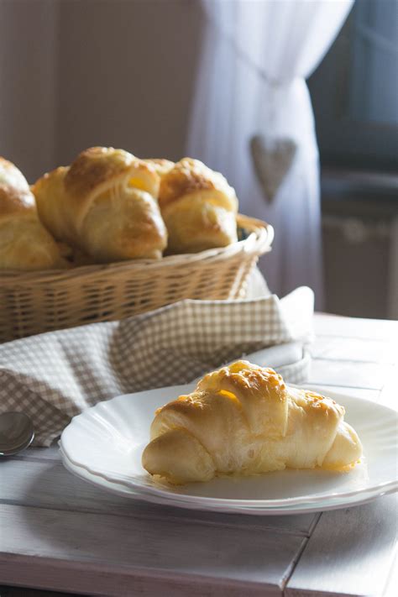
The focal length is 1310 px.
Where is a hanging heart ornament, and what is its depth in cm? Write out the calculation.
Pixel: (272, 161)
Endpoints: (269, 201), (273, 138)
Size in pixels = sqrt((273 - 269)**2 + (201 - 138)**2) = 63 px
Physical size ~ 8.7 cm
Depth = focal length * physical size / size in pixels = 1310 * 8.7 / 63 = 180.9 cm
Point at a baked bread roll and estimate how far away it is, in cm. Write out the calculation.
Pixel: (248, 428)
Endpoints: (150, 433), (348, 425)
Size in pixels = sqrt((348 - 150)**2 + (433 - 425)**2) = 198 px
Physical size ~ 11.8 cm
Depth = focal length * physical size / size in pixels = 1310 * 11.8 / 198 = 78.1 cm
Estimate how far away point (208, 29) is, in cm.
187.6
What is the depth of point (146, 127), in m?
1.96
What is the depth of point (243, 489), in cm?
77.0
